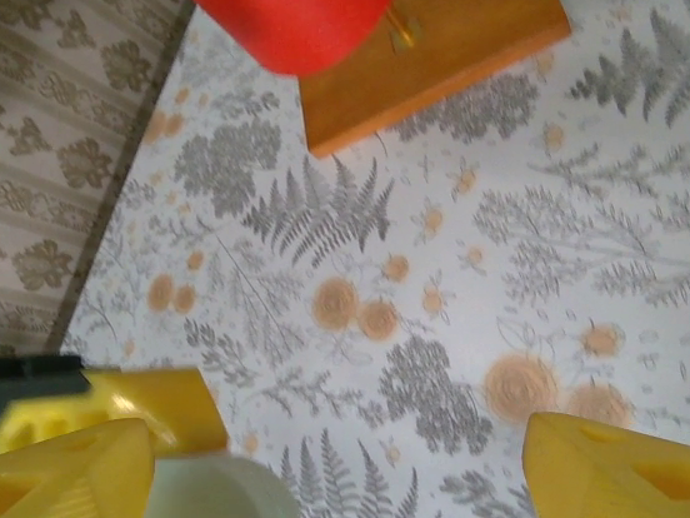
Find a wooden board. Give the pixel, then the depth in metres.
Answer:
[429, 48], 0.373 metres

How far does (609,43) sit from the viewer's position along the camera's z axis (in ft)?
1.041

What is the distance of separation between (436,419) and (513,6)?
28.8 cm

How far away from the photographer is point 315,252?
403 mm

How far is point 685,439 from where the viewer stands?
0.245m

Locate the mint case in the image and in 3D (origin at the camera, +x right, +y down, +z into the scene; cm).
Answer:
[219,507], at (-2.6, 5.2, 10.2)

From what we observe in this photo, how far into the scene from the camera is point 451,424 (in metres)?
0.308

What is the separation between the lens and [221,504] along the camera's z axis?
0.102 m

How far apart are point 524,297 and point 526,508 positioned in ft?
0.393

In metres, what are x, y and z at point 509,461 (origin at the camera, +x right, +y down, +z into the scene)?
(0.095, 0.117, 0.285)

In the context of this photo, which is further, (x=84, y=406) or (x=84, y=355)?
(x=84, y=355)

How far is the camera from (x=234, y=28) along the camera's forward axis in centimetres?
20.1

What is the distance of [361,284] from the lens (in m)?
0.370

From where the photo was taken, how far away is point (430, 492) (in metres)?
0.304

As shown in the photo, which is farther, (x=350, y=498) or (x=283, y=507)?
(x=350, y=498)

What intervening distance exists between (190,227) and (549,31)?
36.4 cm

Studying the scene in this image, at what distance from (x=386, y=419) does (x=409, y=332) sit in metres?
0.061

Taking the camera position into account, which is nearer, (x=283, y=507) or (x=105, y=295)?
(x=283, y=507)

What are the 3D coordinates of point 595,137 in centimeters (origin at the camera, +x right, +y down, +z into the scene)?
(15.7, -7.6, 30.7)
